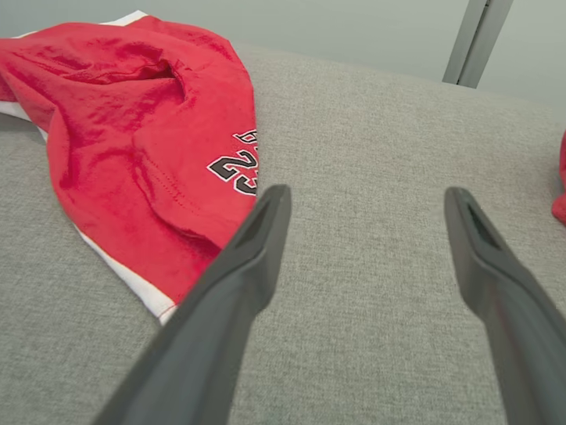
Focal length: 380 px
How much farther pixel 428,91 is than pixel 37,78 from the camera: 12.0 cm.
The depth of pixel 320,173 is 26.7 cm.
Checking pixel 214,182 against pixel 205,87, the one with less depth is pixel 214,182.
